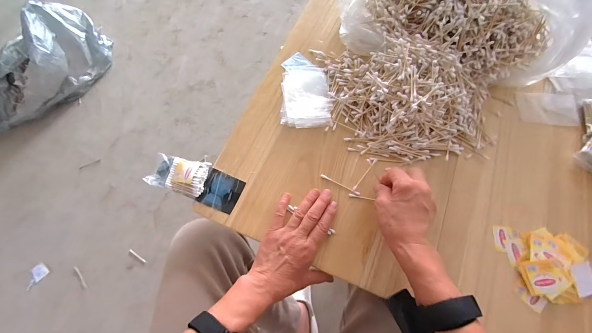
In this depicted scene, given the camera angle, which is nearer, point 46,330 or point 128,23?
point 46,330

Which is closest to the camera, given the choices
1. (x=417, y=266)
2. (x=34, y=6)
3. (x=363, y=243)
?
(x=417, y=266)

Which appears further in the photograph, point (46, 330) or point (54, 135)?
point (54, 135)

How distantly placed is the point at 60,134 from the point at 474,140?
1353 millimetres

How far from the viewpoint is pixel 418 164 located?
0.454 m

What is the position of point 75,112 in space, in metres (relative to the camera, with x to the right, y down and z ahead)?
(-0.904, -0.223, 1.073)

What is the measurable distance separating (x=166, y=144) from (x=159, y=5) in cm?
78.4

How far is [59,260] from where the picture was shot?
92.9 cm

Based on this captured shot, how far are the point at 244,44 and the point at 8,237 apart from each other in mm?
1173

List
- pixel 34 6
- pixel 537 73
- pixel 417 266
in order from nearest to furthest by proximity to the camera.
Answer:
pixel 417 266, pixel 537 73, pixel 34 6

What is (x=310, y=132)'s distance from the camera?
479mm

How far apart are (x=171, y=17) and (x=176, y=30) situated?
0.086 meters

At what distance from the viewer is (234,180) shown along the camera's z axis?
450mm

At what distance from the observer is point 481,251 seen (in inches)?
15.79

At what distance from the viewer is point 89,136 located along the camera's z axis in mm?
1027

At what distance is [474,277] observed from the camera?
389 mm

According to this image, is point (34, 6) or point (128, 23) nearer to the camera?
point (34, 6)

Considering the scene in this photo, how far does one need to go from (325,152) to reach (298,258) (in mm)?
189

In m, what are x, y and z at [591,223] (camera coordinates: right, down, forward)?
(0.464, 0.089, 0.410)

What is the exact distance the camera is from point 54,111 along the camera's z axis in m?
1.071

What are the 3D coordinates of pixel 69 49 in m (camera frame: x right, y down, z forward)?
(-0.901, -0.465, 1.044)

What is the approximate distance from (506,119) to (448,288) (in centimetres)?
36.9

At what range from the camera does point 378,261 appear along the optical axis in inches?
15.67
